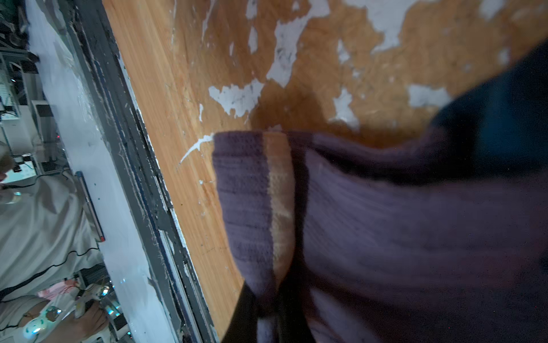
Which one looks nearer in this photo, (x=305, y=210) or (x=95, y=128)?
(x=305, y=210)

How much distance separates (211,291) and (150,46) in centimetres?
18.3

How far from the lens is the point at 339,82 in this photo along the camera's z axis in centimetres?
6.7

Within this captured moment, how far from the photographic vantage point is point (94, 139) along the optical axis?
284mm

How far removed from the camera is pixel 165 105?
0.464 ft

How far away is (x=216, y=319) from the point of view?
0.17 metres

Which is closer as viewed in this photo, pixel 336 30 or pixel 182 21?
pixel 336 30

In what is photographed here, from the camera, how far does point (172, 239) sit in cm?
19.9

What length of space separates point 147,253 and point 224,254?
175mm

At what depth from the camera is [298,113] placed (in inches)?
3.12

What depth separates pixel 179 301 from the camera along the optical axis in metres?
0.22

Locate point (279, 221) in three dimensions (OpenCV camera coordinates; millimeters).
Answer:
(4, 18, 68)

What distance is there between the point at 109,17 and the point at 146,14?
68mm

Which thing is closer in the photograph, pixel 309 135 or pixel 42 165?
pixel 309 135

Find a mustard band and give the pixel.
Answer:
(278, 201)

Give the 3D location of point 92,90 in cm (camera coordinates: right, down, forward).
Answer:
(-21.6, -8.7, 23.6)

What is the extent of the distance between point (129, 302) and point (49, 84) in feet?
1.56

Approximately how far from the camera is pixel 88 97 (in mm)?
249
